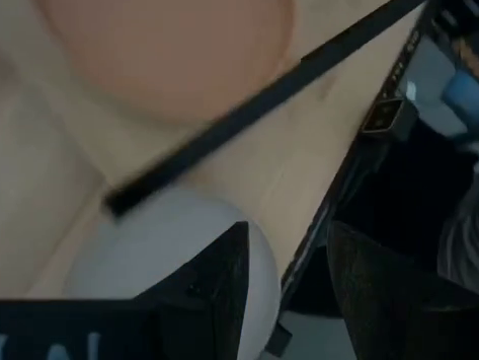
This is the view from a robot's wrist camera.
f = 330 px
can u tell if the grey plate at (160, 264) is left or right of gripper left
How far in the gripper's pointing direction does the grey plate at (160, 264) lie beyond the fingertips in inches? 6
